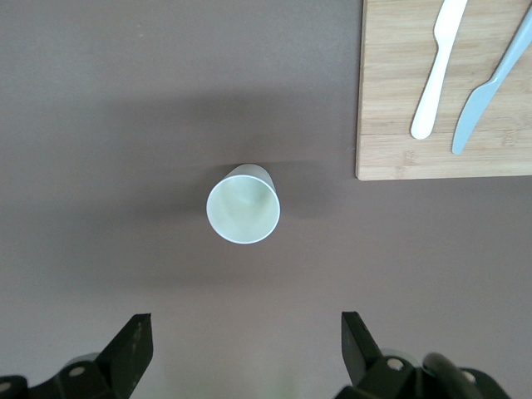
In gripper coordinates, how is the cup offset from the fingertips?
left by 18 millimeters, up by 28 millimeters and forward by 250 millimeters

